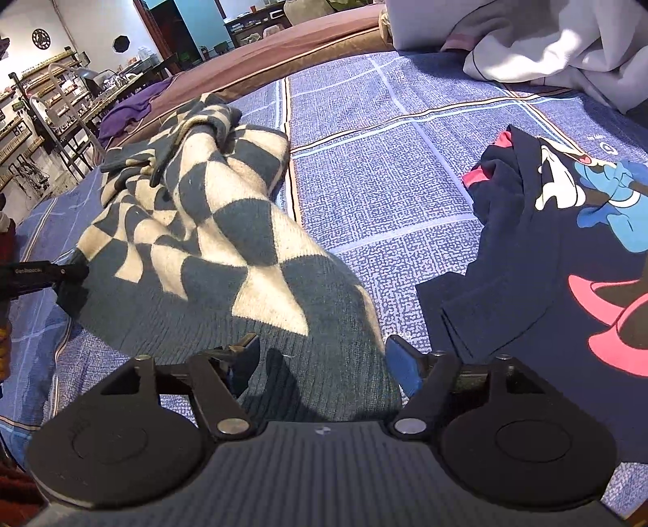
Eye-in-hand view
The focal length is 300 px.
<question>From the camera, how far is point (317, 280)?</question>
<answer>15.3 centimetres</answer>
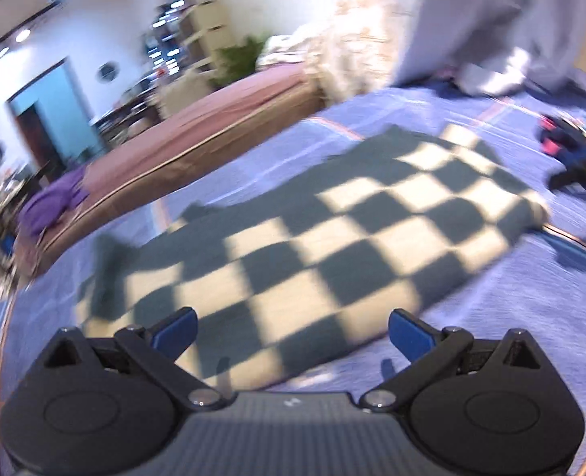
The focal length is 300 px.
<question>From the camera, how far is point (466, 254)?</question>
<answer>20.8 centimetres</answer>
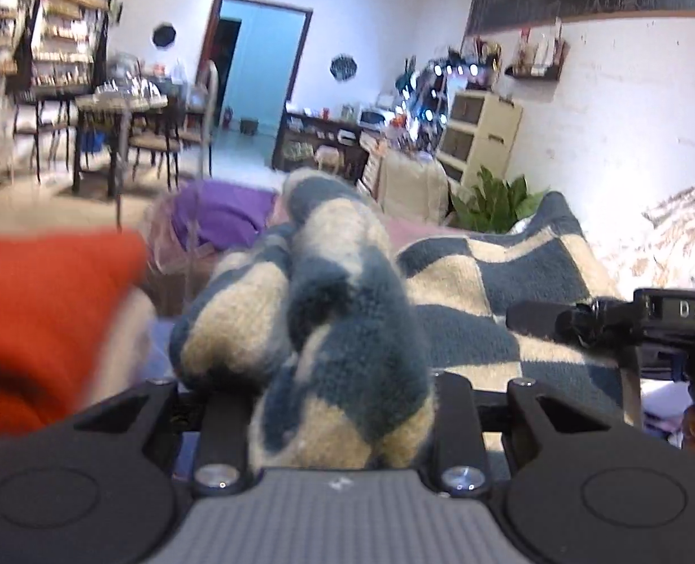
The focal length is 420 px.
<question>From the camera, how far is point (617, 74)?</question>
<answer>169.3 centimetres</answer>
